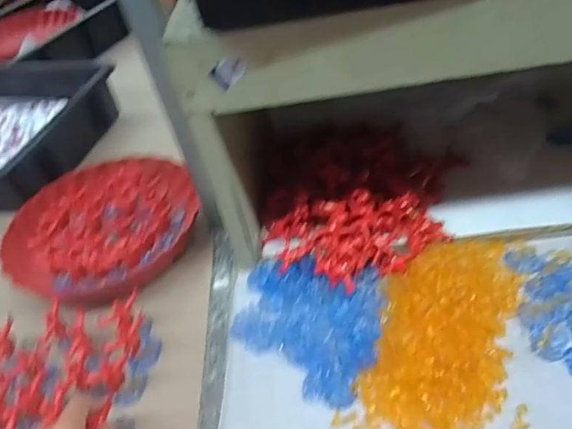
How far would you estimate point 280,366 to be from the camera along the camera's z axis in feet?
1.448

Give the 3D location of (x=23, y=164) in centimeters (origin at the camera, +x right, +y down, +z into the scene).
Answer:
(-36.7, -6.9, 65.8)

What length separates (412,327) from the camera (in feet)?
1.453

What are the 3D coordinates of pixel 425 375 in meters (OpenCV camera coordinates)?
(0.121, 0.140, 0.400)

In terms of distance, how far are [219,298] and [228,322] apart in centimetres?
3.5

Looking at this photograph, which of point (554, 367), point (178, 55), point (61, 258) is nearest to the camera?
point (178, 55)

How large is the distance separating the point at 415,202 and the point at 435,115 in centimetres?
16.9

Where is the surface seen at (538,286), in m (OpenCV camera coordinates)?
(0.253, 0.072, 0.460)

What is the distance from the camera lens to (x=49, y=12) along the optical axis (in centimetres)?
120.8

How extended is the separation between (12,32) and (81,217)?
32.23 inches

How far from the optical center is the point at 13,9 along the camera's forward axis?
117.0cm

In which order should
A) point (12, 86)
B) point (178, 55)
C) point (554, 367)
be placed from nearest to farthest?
point (178, 55) → point (554, 367) → point (12, 86)

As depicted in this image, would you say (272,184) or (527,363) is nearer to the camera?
(527,363)

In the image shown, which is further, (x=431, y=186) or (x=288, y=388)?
(x=431, y=186)

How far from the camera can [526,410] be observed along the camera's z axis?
1.251 ft

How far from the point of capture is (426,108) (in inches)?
24.67

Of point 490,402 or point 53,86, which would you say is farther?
point 53,86

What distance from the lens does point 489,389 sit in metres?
0.397

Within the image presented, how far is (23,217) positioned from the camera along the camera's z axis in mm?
601

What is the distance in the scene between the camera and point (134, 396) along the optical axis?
0.444 meters

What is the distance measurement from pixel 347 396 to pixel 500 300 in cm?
18.2

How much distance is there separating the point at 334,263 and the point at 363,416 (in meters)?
0.154

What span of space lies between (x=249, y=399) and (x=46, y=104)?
71.4 cm
